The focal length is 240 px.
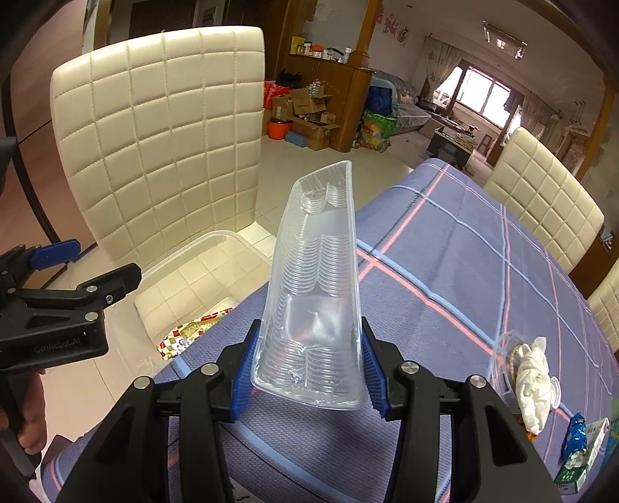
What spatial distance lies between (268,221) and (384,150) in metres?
1.84

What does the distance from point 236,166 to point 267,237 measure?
0.713 feet

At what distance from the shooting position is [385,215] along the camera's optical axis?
24.5cm

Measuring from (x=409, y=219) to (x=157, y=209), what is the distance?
0.41 metres

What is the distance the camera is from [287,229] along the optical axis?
0.17 m

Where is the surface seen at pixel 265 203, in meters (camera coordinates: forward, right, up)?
(1.411, -0.266, 0.364)

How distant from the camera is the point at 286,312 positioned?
0.13 m

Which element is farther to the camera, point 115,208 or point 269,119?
point 269,119

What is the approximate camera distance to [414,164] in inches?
92.41

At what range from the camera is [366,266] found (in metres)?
0.19

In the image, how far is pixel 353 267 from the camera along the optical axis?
0.13 metres

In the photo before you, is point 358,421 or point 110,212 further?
point 110,212

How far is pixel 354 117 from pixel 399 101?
2.42 metres

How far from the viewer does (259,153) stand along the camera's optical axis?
18.34 inches

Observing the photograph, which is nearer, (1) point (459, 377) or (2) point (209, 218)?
(1) point (459, 377)

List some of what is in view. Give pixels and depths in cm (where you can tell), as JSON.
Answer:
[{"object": "green box", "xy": [584, 464]}, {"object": "blue wrapper", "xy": [577, 437]}, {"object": "clear ribbed plastic tray", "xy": [313, 286]}, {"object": "blue plaid cloth", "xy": [464, 271], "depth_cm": 21.6}, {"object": "clear lid", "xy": [504, 368]}]

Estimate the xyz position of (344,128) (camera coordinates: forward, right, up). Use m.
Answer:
(1.908, 0.317, 1.231)

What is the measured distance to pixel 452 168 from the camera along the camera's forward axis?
16.41 inches
